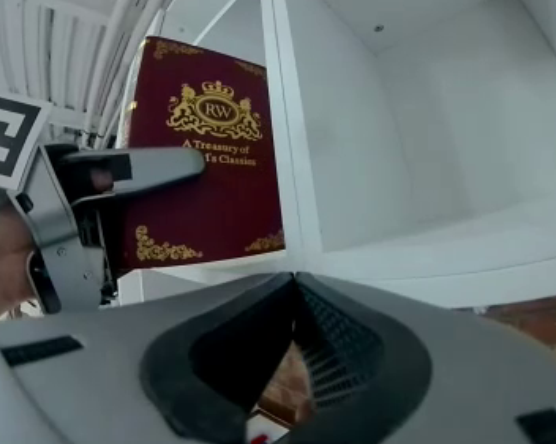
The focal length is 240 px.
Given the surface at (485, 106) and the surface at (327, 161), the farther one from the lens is the surface at (485, 106).
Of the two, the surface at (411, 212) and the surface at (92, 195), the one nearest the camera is the surface at (92, 195).
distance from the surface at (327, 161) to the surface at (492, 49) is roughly 31.8 centimetres
